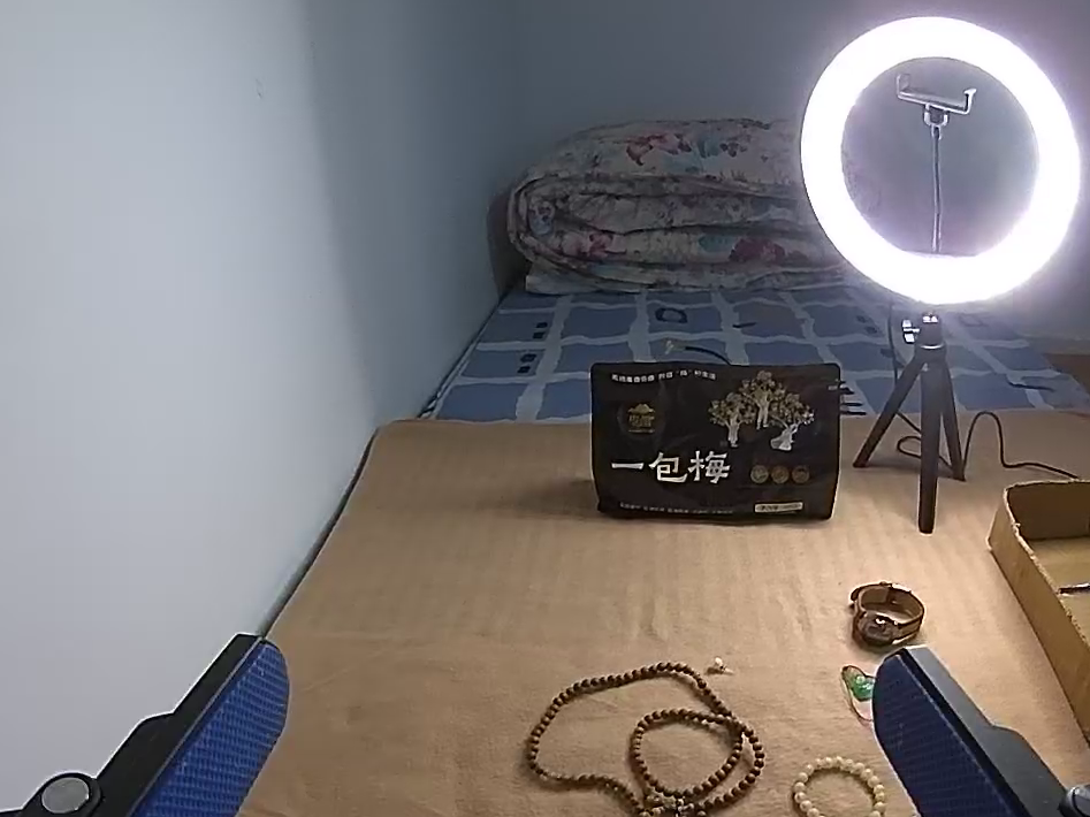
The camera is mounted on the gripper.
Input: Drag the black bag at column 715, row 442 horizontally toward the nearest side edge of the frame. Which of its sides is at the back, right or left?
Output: left
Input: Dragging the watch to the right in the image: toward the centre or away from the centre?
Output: away from the centre
